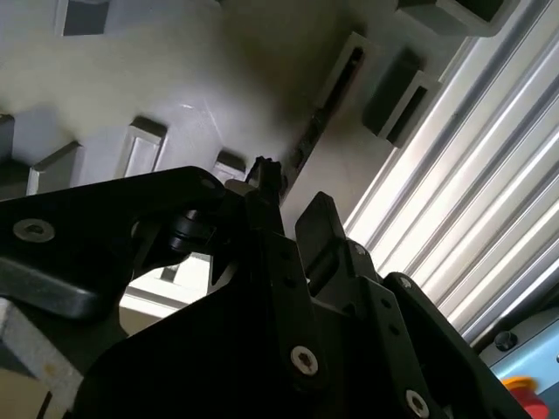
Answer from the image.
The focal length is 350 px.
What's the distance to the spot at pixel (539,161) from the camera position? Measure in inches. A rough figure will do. approx. 8 in
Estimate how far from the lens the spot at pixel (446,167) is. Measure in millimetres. approx. 213 mm
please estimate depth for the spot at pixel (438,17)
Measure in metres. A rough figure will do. approx. 0.15 m
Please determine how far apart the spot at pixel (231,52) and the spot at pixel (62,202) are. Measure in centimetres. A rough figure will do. approx. 12 cm
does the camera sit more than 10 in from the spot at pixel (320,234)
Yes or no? no
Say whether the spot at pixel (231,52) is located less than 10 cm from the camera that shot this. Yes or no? no
